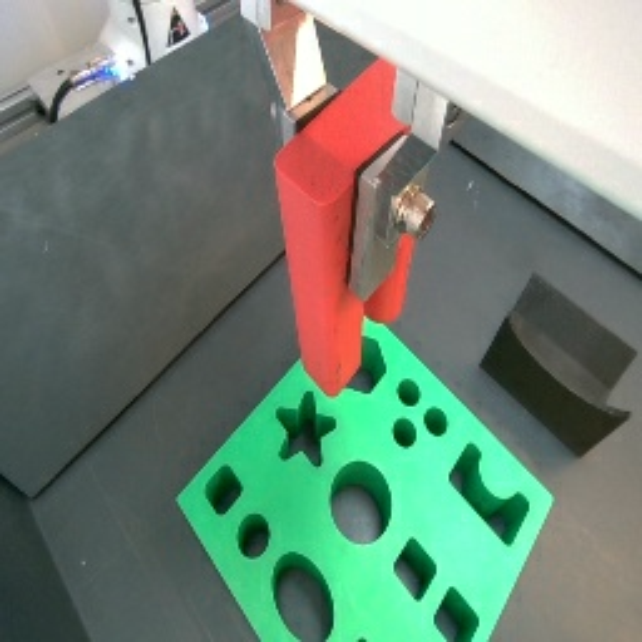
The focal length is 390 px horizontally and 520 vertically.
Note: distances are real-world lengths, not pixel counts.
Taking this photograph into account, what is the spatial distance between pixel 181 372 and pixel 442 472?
0.284 meters

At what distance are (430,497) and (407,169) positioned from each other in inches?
10.82

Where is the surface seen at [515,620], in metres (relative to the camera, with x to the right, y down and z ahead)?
(0.175, 0.194, 0.338)

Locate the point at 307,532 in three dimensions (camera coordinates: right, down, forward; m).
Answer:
(-0.005, 0.128, 0.320)

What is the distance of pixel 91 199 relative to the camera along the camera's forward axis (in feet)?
1.266

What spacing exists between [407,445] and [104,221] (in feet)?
1.132

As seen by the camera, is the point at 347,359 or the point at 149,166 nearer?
the point at 347,359

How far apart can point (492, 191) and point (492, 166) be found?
0.037 metres

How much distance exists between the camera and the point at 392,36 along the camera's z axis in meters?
0.078

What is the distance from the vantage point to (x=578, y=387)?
421mm

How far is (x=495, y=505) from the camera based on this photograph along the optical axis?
34.5 centimetres

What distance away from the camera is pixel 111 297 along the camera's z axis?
1.308 feet

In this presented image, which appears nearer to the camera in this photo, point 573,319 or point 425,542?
point 425,542

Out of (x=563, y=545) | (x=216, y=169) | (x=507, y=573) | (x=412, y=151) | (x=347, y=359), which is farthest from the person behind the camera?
(x=216, y=169)

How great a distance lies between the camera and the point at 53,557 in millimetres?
356

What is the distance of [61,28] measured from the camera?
67.5 cm

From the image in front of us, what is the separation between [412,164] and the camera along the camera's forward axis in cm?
10.9
